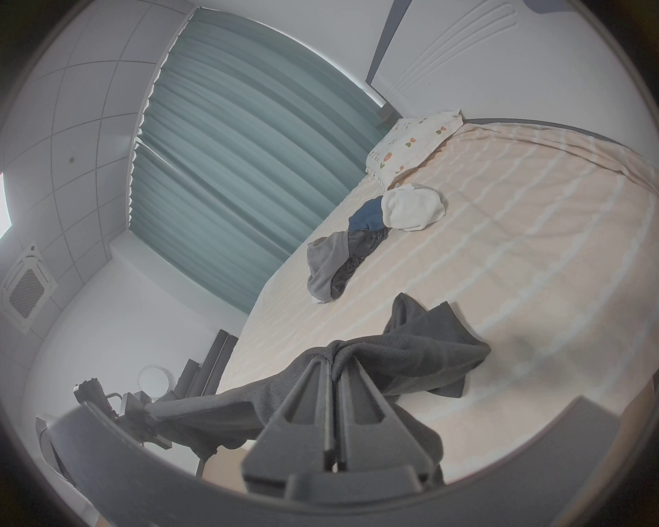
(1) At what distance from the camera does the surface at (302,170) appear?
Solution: I'd estimate 149.2 centimetres.
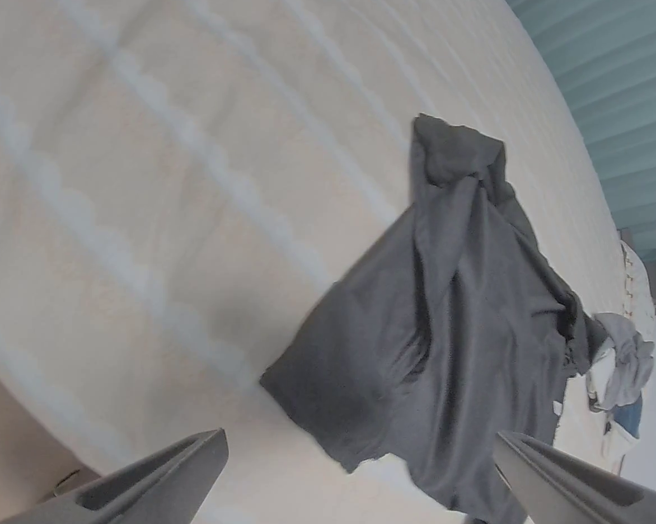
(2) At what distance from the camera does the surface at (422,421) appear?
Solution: I'd estimate 19.0 centimetres.
